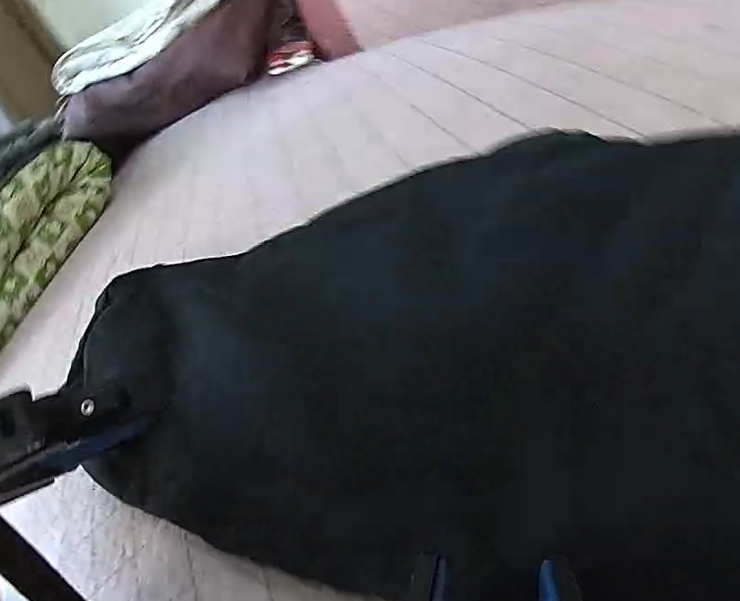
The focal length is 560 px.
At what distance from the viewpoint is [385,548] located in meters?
0.169

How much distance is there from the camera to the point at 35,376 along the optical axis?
1.652 ft

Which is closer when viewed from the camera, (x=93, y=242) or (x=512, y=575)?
(x=512, y=575)

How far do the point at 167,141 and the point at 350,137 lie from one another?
466mm

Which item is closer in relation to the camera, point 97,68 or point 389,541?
point 389,541

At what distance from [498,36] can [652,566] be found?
504mm

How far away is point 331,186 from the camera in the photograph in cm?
41.1

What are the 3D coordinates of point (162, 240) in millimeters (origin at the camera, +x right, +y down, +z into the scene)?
(-206, -66, 528)

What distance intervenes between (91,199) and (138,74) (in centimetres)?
21.5

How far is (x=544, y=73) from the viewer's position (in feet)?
1.279

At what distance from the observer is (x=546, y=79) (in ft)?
1.252

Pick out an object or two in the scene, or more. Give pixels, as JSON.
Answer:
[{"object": "pants", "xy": [662, 399]}]

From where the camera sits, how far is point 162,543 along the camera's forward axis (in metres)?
0.238

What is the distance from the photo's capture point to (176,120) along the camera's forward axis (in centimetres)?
85.3

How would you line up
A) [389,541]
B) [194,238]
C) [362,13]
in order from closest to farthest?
[389,541] < [194,238] < [362,13]

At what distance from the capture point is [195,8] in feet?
2.371

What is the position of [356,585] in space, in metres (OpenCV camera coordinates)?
(-0.007, 0.095, 0.173)

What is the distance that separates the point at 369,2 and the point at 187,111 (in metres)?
0.330
